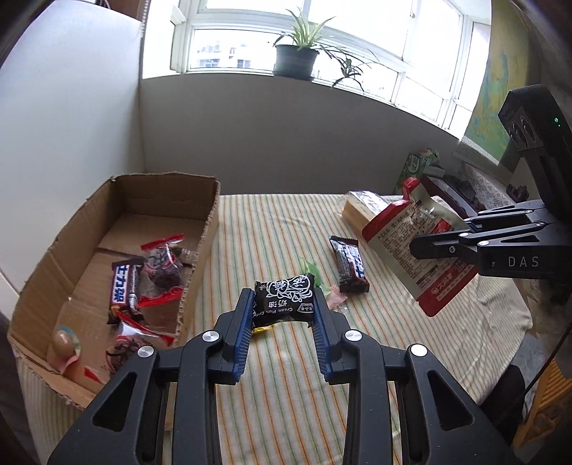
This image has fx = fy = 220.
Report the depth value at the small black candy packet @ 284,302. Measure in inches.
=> 4.1 inches
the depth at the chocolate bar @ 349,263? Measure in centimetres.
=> 24.2 centimetres
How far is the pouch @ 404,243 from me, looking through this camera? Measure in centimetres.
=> 16.0 centimetres
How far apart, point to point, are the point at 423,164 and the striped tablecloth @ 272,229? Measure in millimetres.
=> 875 millimetres
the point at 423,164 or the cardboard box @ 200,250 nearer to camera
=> the cardboard box @ 200,250
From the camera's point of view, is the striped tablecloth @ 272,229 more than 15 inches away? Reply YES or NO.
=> NO
